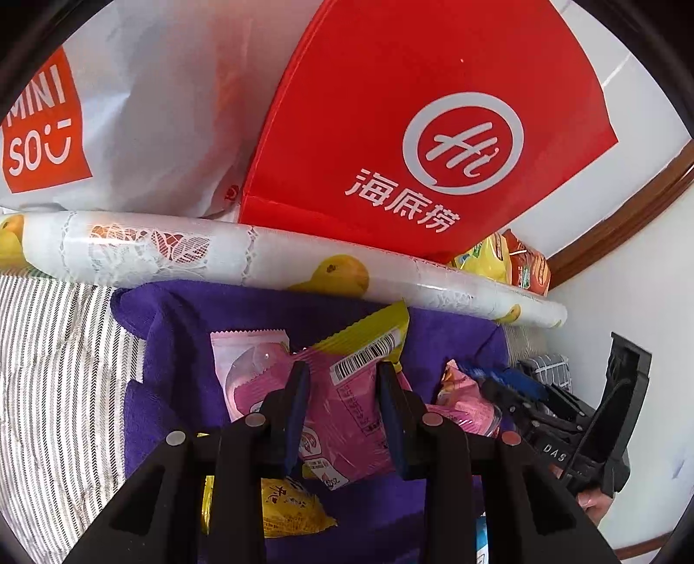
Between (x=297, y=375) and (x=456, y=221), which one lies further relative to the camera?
(x=456, y=221)

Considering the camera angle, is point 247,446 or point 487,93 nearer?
point 247,446

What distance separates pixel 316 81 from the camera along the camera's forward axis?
3.82 inches

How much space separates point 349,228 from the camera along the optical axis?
0.209 meters

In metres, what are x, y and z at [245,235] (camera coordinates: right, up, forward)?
(-0.055, 0.037, 0.140)

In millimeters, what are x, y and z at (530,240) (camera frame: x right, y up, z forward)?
(397, 128, 450)

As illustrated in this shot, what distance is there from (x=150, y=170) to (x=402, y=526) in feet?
1.020

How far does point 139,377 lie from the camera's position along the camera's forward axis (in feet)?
0.435

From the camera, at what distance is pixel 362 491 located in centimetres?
16.6

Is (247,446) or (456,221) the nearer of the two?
(247,446)

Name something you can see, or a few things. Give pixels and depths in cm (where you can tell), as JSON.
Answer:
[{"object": "red Haidilao bag", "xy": [404, 122], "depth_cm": 12.2}, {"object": "yellow packet", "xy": [286, 508], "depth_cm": 9.6}, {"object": "white Miniso bag", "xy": [109, 122]}, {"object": "purple towel", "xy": [174, 347], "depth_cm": 12.7}]

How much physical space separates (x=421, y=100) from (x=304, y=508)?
0.215 m

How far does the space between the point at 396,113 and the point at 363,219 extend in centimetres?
9.4

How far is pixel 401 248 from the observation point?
23.8 cm

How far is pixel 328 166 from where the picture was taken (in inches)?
6.00

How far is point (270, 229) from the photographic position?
0.152 metres

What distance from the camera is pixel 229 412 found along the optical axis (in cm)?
14.4

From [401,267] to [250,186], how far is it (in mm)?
122
